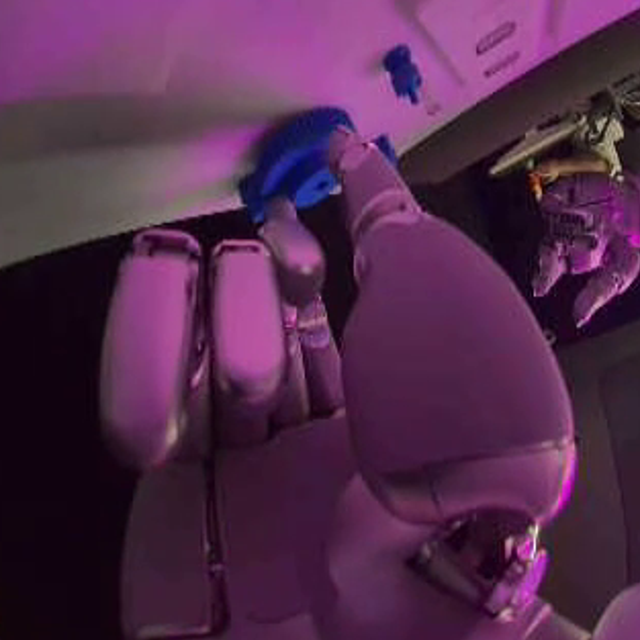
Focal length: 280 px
<question>Determine the distance from the small blue peg @ column 403, row 72 to point column 146, row 107. A rough figure will do.</question>
<answer>10 cm</answer>
<question>How far does the camera sit from the small blue peg @ column 403, row 72? A rough figure will do.</question>
<answer>9 cm</answer>
<question>What's the distance to point column 146, row 107 from the camera position? A rough figure will do.</question>
<answer>7 cm</answer>
<question>Work out how far point column 185, row 56 is from the camera's viewpoint. A rough figure will do.</question>
<answer>6 cm</answer>
<question>If you measured straight from point column 185, row 56 to point column 524, row 70 with a ruler, what would you get? A rough figure will do.</question>
<answer>23 cm</answer>
<question>Say how far point column 121, row 201 is from point column 450, row 78. A rough figure will do.</question>
<answer>19 cm</answer>
<question>Do you think point column 489, row 111 or point column 450, row 78 is closer to the camera?</question>
<answer>point column 450, row 78</answer>
<question>I want the one farther from the camera, point column 121, row 201 or point column 524, row 70.</question>
<answer>point column 524, row 70</answer>
